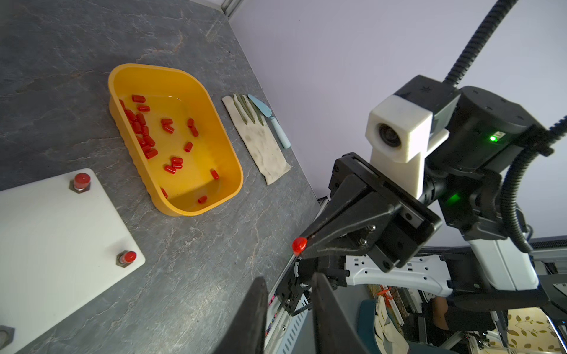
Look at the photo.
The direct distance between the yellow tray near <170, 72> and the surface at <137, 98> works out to 71 millimeters.
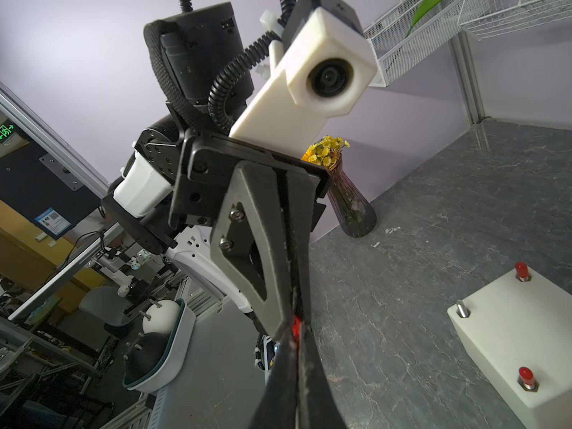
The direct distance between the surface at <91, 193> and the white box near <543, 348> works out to 1011 millimeters.
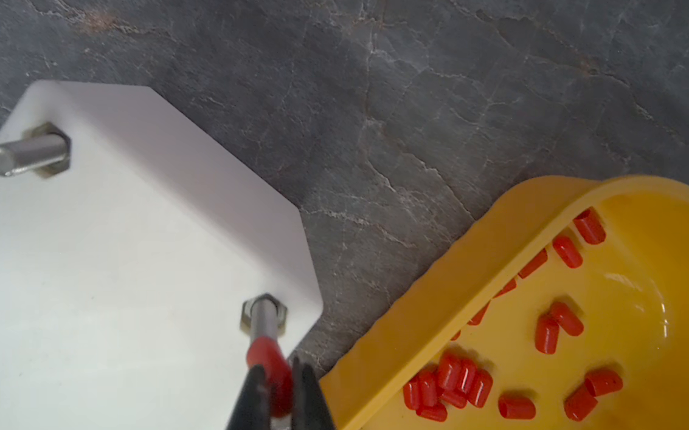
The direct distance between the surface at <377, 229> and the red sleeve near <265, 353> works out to 154 millimeters.
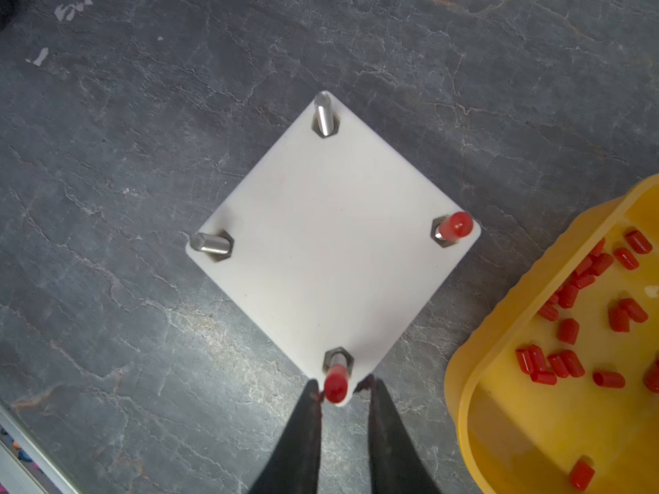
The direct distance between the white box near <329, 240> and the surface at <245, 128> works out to 179 millimeters.
